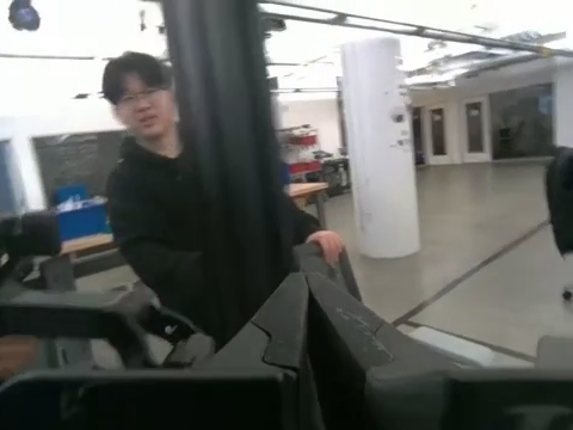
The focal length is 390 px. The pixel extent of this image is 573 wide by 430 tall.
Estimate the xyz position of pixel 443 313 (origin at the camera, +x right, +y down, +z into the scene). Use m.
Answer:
(1.131, 0.711, 2.816)

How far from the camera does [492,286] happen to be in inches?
122.53

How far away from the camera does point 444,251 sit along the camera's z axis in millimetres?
3927

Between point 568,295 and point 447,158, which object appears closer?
point 568,295

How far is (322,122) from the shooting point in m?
5.356

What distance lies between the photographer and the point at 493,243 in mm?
3947

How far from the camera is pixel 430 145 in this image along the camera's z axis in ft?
19.225

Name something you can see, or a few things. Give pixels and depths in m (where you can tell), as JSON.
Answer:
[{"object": "person", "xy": [156, 203]}, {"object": "white column", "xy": [380, 143], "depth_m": 3.719}]

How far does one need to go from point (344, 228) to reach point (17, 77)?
392.2 centimetres

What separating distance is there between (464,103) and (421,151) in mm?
869

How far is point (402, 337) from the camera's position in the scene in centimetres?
6.9

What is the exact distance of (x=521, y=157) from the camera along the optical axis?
5.563 metres

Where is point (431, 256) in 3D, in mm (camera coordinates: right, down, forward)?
(1421, 405, 3839)

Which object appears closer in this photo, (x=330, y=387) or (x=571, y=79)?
(x=330, y=387)

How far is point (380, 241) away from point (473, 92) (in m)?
3.137

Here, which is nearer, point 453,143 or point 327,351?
point 327,351

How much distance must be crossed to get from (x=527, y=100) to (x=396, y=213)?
317.3 cm

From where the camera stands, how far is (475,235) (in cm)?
420.3
